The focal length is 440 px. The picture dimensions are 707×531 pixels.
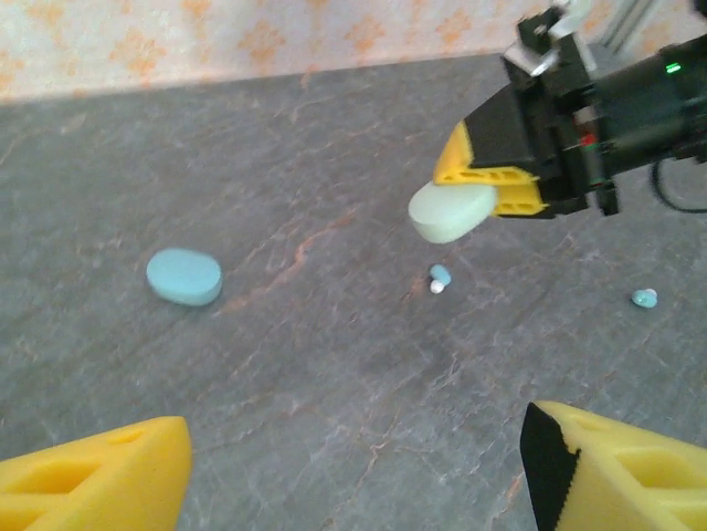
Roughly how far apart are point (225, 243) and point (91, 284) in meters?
0.116

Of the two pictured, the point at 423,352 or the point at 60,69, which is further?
the point at 60,69

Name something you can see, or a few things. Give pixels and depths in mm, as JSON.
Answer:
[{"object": "blue case", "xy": [183, 276], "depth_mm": 350}, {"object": "pale mint case", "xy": [451, 212], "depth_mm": 273}]

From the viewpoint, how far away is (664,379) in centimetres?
39.0

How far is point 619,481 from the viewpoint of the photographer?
61 mm

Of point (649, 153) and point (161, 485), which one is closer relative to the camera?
point (161, 485)

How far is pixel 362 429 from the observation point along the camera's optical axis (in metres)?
0.327

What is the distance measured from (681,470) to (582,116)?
0.203 meters

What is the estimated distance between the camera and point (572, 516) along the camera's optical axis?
72 mm

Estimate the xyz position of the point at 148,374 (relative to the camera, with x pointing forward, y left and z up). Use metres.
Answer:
(0.327, 0.151, -0.082)

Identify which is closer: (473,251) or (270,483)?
(270,483)

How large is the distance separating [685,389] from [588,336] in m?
0.092

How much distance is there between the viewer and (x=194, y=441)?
30.6 centimetres

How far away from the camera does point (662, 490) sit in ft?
0.199

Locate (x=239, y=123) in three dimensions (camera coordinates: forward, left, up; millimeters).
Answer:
(498, 125, 164)

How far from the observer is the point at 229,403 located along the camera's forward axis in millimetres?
324

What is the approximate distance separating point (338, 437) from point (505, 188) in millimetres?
213

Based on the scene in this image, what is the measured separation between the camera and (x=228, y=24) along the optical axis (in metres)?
0.500
